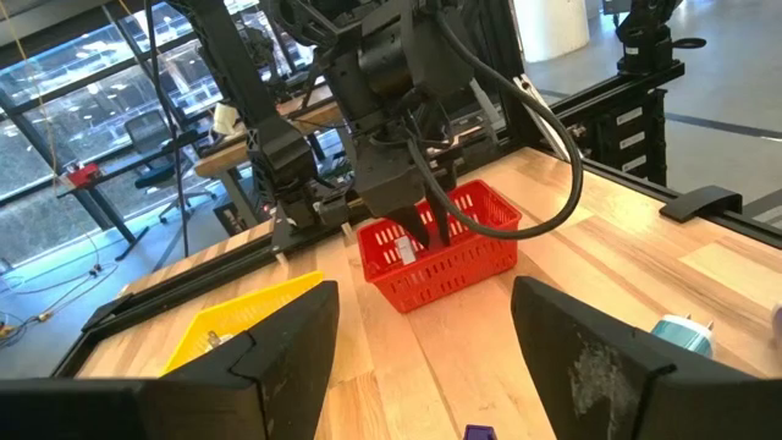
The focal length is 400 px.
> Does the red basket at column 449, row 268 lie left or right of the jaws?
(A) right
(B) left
(A) right
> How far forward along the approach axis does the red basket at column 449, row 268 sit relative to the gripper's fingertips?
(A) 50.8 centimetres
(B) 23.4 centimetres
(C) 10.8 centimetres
(B) 23.4 centimetres
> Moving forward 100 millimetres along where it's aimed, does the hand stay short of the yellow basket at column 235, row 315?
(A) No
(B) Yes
(B) Yes
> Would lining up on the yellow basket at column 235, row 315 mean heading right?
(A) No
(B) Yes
(A) No
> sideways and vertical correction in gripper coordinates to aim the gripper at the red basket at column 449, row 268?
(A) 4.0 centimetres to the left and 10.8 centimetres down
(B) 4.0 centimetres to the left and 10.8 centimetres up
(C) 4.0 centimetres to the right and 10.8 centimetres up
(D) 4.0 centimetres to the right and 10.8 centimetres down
(D) 4.0 centimetres to the right and 10.8 centimetres down
